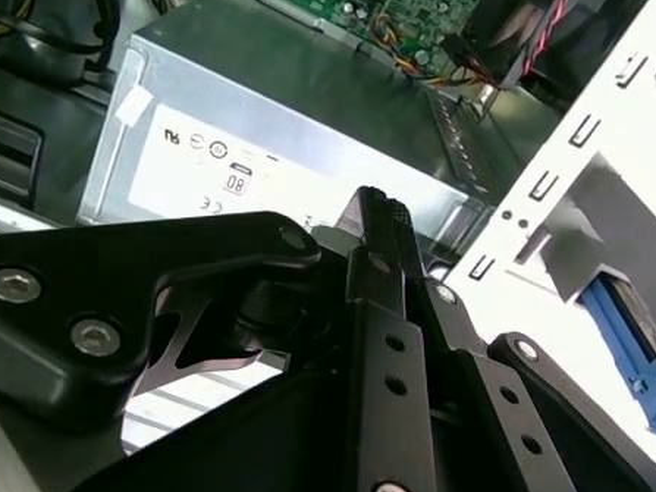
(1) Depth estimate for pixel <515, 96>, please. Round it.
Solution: about 27cm
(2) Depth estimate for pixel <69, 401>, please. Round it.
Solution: about 7cm
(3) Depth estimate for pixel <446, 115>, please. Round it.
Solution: about 30cm
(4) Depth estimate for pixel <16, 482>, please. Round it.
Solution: about 7cm
